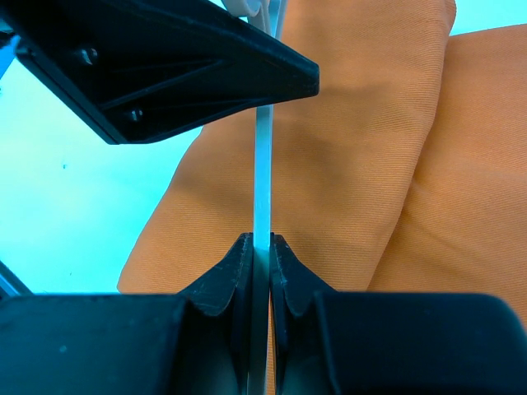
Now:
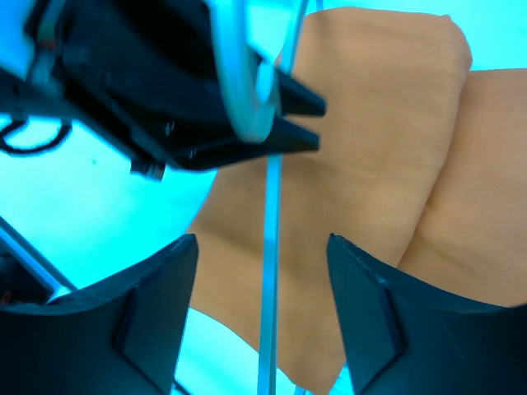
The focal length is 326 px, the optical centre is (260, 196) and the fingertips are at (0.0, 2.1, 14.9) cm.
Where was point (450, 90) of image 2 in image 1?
[433, 41]
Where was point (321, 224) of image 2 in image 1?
[305, 200]
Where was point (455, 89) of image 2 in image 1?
[439, 40]
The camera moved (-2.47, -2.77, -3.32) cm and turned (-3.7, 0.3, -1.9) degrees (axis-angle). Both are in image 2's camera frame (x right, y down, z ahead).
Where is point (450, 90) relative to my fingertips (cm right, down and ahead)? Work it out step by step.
In image 1: (433, 41)
Lens distortion: small
Without the rotation = (433, 41) rotated by (3.7, -0.3, 1.9) degrees = (442, 21)
Parallax in y = 21 − 90 = -69 px
Pixels from centre = 21 − 196 = -175 px
Depth = (focal length × move down − pixels from centre × move ahead) / parallax = (326 × (-2.77) − (-175) × (-3.32)) / (-69) = (-903.02 − 581) / (-69) = -1484.02 / (-69) = 21.5 cm
Right of the camera ≈ 12.7 cm
Down from the camera ≈ -7.1 cm
From the fingertips = (right, down, depth) − fingertips = (12.7, -7.1, 21.5) − (0.0, 2.1, 14.9) = (12.7, -9.2, 6.6) cm
Between the fingers? no
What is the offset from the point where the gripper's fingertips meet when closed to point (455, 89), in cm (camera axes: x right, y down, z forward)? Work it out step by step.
In image 1: (439, 40)
Lens distortion: small
Without the rotation = (439, 40) rotated by (3.7, -0.3, 1.9) degrees = (448, 20)
Parallax in y = 20 − 89 = -69 px
Pixels from centre = 20 − 196 = -176 px
Depth = (focal length × move down − pixels from centre × move ahead) / parallax = (326 × (-2.77) − (-176) × (-3.32)) / (-69) = (-903.02 − 584.32) / (-69) = -1487.34 / (-69) = 21.6 cm
Right of the camera ≈ 13.1 cm
Down from the camera ≈ -7.2 cm
From the fingertips = (right, down, depth) − fingertips = (13.1, -7.2, 21.6) − (0.0, 2.1, 14.9) = (13.1, -9.3, 6.7) cm
Between the fingers? no
